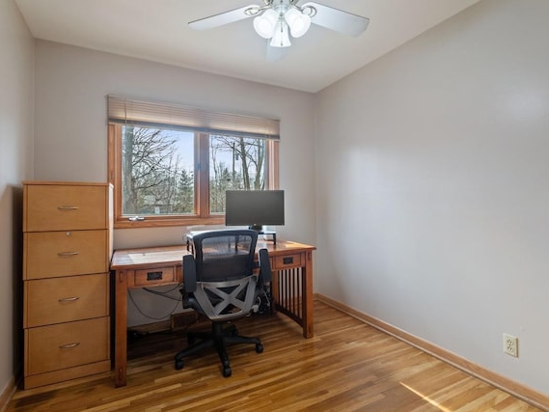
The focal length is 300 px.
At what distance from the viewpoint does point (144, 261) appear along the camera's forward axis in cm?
202

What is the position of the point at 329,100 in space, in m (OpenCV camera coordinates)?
(0.61, -1.17, 3.30)

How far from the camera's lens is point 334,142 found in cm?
324

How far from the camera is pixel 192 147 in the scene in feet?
9.59

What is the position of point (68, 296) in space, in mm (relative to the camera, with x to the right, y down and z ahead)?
(-1343, 590, 1920)

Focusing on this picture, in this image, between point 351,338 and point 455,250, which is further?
point 351,338

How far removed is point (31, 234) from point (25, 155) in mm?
675

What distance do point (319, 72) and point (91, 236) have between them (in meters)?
2.50

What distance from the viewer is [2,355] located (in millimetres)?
1708

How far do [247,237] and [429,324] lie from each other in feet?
5.10

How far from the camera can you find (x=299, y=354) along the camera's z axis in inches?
88.5

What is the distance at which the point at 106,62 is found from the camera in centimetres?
253

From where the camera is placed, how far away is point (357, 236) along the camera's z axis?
9.66ft

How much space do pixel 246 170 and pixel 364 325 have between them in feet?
6.36

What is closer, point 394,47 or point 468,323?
point 468,323

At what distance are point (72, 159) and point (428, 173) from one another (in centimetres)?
284

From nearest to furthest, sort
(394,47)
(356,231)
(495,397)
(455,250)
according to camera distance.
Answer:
(495,397) → (455,250) → (394,47) → (356,231)

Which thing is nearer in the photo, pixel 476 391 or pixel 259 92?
pixel 476 391

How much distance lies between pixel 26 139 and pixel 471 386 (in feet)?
11.3

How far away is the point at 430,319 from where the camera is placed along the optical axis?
7.47 feet

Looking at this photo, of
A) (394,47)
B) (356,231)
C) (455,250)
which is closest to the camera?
(455,250)

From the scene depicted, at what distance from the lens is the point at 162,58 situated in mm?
2661

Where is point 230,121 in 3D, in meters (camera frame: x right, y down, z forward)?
(-0.45, -0.87, 3.02)
